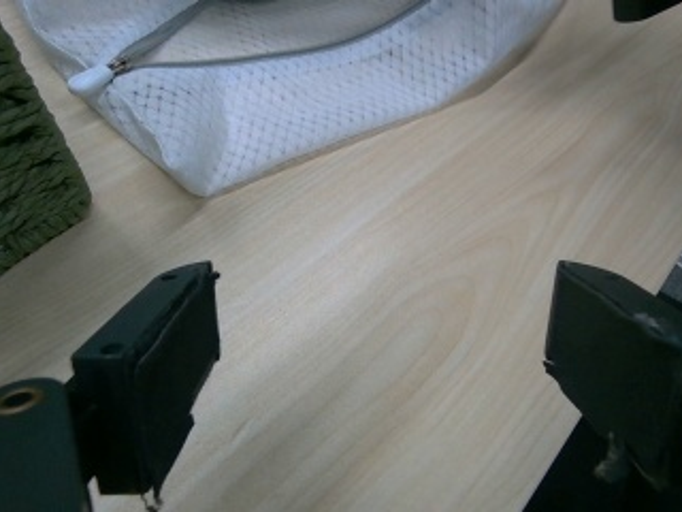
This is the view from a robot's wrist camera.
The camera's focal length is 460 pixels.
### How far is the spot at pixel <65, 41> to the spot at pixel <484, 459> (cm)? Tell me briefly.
Close to 25.9 centimetres.

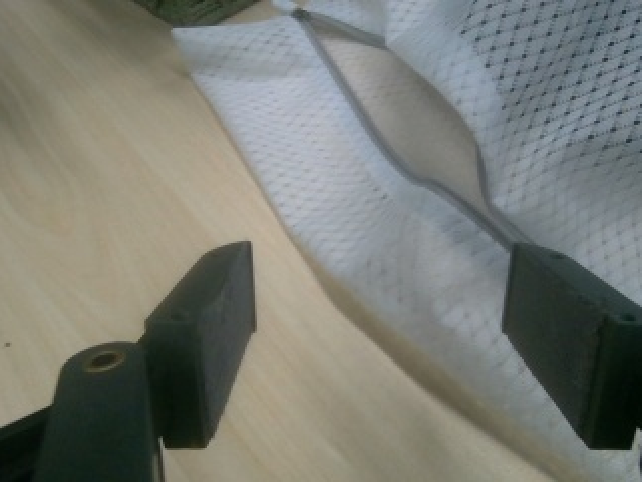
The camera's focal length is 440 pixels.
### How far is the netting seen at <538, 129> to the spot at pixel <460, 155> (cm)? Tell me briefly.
Close to 4.0 centimetres.

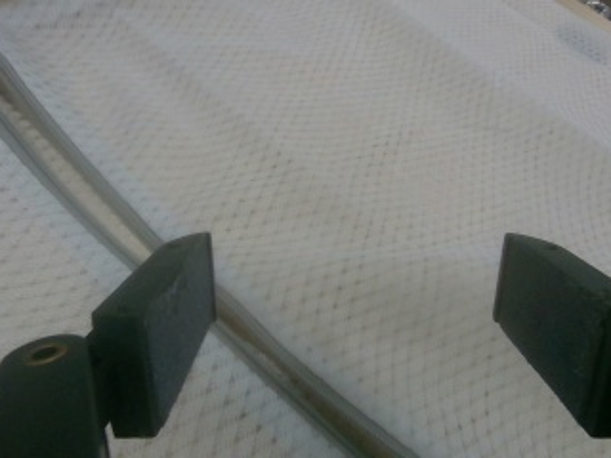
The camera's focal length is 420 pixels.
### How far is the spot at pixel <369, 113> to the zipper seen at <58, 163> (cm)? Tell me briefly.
Close to 15.4 centimetres.

